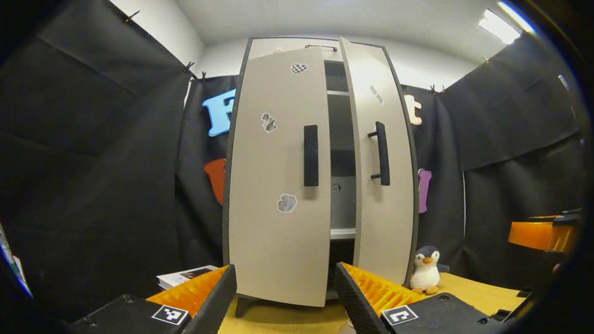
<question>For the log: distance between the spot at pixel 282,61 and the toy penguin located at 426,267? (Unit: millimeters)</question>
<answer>~893 mm</answer>
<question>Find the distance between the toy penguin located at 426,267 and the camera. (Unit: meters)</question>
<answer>I'd say 0.535 m.</answer>
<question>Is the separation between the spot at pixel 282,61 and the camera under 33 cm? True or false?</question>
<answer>False.</answer>
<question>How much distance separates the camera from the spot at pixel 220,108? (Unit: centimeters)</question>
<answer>The spot at pixel 220,108 sits about 109.5 cm away.</answer>
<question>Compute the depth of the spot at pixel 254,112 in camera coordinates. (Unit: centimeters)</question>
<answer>Roughly 48.8 cm.</answer>
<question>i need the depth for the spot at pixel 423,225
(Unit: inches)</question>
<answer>40.0 in, roughly.</answer>
